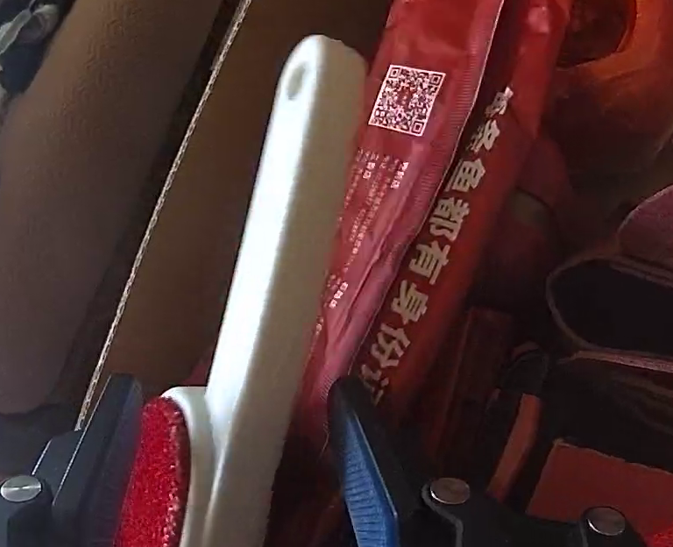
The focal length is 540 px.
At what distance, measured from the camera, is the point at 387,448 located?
9.6 cm

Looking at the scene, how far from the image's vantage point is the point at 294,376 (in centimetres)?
11.4

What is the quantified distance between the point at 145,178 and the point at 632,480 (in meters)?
0.607

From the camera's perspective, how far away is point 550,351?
0.140 metres

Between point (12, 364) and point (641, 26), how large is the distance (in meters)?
0.641

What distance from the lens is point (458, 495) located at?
0.082 meters

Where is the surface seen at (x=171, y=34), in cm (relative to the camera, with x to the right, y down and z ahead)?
(-19.3, -29.2, 59.0)

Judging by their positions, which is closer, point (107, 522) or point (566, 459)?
point (107, 522)

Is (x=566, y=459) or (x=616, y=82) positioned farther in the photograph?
(x=616, y=82)

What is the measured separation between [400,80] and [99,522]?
0.431 feet

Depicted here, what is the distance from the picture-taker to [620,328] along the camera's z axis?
0.126 meters

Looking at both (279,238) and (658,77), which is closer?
(279,238)

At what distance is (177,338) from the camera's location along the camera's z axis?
0.530 feet

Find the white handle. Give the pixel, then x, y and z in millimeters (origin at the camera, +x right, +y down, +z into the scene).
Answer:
(291, 208), at (-9, -14, 112)

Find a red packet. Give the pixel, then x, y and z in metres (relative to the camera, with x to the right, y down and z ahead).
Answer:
[431,181], at (0.024, -0.022, 0.130)

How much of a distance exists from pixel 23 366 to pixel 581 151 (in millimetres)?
602

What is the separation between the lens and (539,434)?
0.127 meters

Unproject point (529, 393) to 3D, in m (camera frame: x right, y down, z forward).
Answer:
(0.052, 0.032, 0.136)

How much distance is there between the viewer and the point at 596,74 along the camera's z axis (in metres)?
0.146
